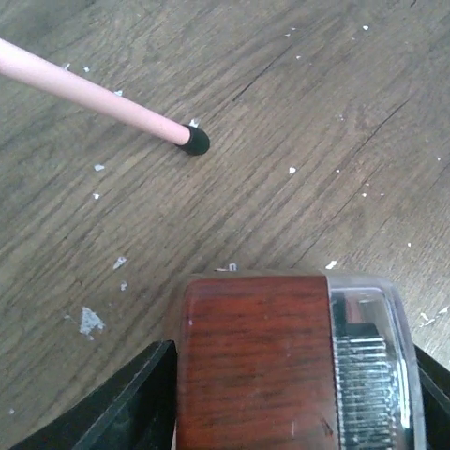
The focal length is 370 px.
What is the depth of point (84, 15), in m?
0.310
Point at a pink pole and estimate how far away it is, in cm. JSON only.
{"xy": [19, 65], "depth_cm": 14.4}
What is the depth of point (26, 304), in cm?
24.3
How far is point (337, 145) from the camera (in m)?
0.290
